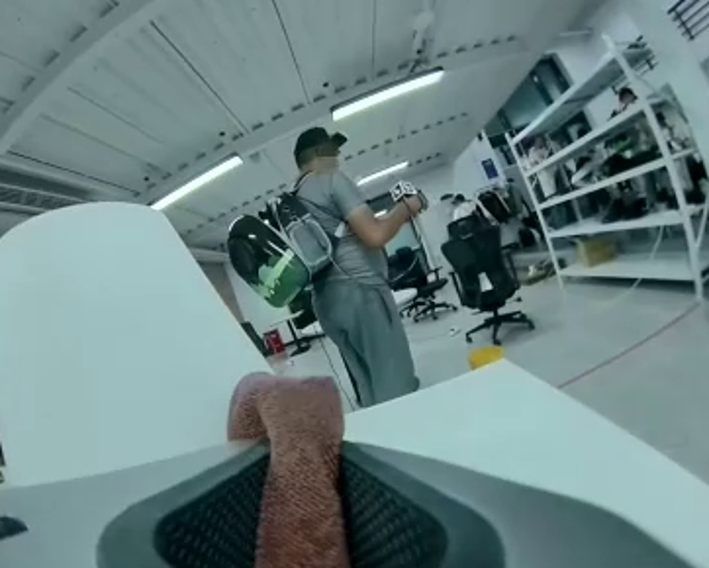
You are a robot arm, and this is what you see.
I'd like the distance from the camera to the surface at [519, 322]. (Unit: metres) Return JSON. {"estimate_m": 2.70}
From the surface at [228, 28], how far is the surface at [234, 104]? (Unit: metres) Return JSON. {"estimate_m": 0.90}
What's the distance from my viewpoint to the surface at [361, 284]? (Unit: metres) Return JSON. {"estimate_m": 1.19}
